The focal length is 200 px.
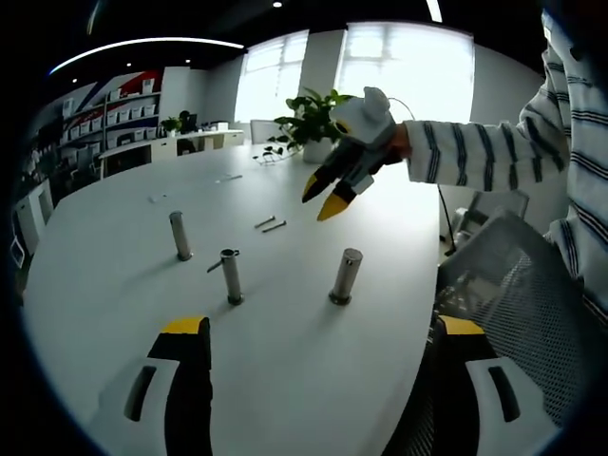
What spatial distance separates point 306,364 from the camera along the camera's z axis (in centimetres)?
15.0

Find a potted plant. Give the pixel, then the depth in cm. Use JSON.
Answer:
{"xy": [309, 114], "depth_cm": 76.0}

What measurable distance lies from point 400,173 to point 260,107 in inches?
126.82

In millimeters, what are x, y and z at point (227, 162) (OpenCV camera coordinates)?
(-366, -280, 720)

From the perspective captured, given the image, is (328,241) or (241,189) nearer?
(328,241)

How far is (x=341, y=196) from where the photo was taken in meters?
0.286

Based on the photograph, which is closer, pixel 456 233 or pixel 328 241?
pixel 328 241

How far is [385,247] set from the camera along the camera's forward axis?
33.8cm

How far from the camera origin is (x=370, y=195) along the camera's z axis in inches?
22.95

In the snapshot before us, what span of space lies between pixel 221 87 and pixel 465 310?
535.2 centimetres

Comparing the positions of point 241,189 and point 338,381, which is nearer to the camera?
point 338,381

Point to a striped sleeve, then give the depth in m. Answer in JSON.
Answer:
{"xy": [465, 156], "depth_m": 0.221}

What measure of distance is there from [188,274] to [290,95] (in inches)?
133.88

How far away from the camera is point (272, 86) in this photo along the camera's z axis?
2.822 m

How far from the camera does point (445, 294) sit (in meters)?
0.271

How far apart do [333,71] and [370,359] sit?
3019 mm

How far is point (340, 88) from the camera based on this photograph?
2222mm

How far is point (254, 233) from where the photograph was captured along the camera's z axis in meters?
0.316

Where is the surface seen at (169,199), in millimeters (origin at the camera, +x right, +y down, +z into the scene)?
(-352, -76, 377)
